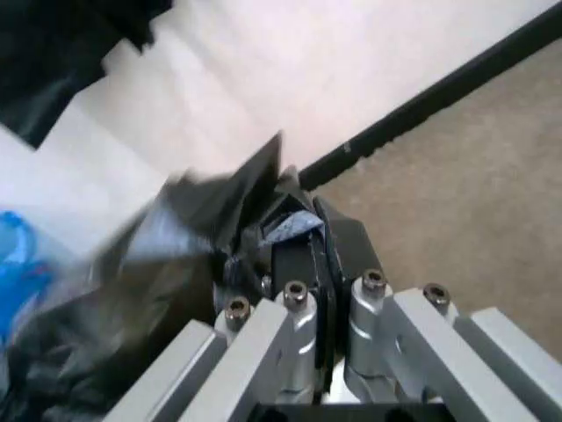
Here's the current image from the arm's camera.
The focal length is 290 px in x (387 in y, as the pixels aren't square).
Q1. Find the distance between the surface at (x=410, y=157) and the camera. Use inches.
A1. 20.9 inches

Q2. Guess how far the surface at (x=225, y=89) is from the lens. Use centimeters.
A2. 46.9 centimeters

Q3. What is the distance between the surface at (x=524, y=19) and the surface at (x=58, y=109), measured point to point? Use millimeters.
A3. 708 millimeters

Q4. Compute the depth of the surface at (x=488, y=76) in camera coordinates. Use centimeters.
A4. 49.7 centimeters

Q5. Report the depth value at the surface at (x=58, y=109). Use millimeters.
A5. 380 millimeters

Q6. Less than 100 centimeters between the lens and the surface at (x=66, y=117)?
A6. Yes

